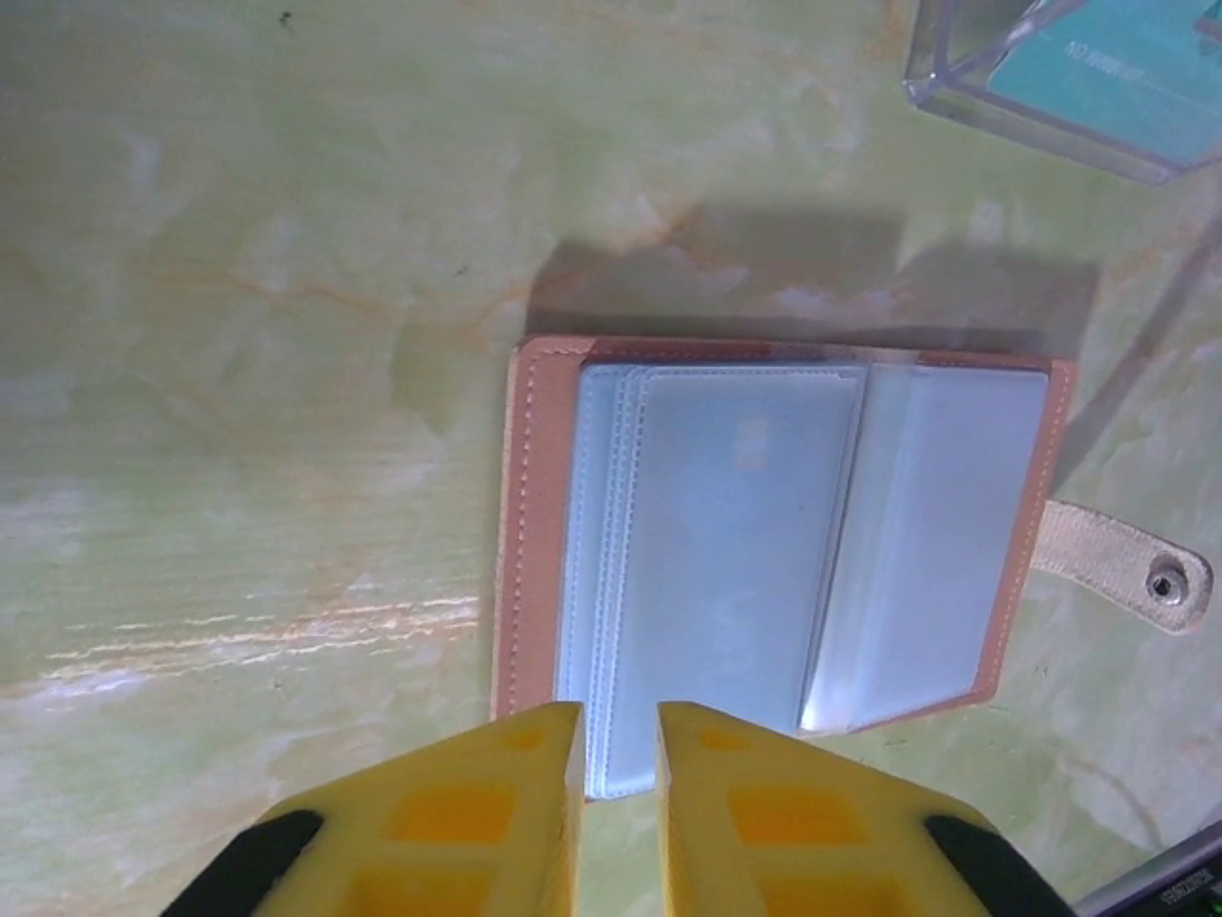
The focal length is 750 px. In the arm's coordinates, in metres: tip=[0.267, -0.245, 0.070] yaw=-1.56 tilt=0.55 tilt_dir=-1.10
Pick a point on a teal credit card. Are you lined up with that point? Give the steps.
Teal credit card: pixel (1127, 71)
Spot straight below the gripper: (475, 538)
Error right in the image ≈ 0.143 m
Error up in the image ≈ 0.092 m
Image right, in the arm's axes = (cos(yaw), sin(yaw)) = (cos(-1.56), sin(-1.56)) = (0.011, -1.000)
Image up, in the arm's axes = (-sin(yaw), cos(yaw)) = (1.000, 0.011)
Move = error right × image right + error up × image up = 0.143 × (0.011, -1.000) + 0.092 × (1.000, 0.011) = (0.094, -0.142) m
New position = tip + move = (0.267, -0.245) + (0.094, -0.142) = (0.361, -0.387) m
Distance to move = √(0.094² + (-0.142)²) = 0.170 m
Lined up (within 0.02 m)? 0.170 ≥ 0.02, so no
